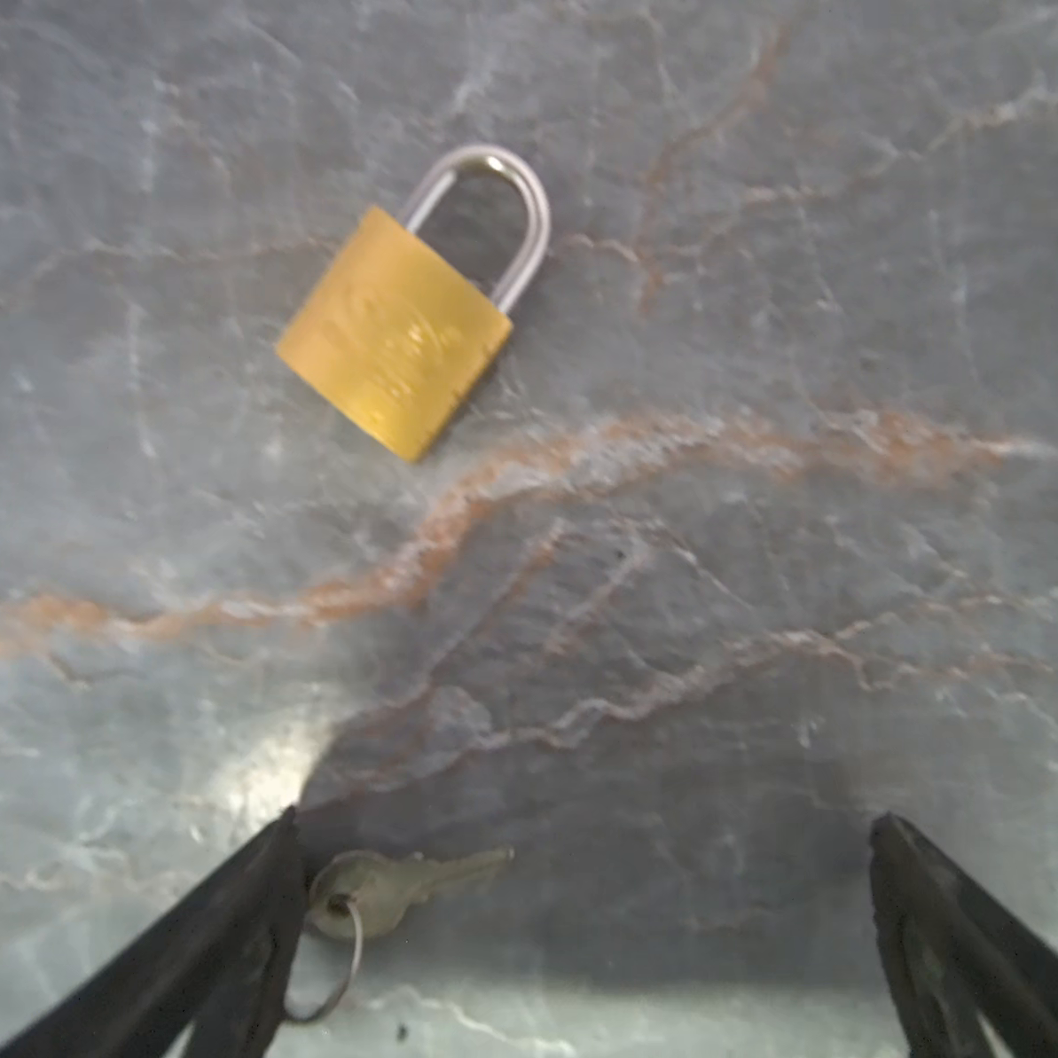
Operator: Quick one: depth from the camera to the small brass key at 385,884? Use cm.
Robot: 9.8cm
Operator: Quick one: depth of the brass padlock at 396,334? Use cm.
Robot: 8.3cm
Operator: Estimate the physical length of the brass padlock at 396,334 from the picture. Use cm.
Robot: 4.3cm
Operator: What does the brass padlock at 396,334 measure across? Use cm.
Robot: 2.5cm
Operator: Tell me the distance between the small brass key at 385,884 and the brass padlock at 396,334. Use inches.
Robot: 3.2in
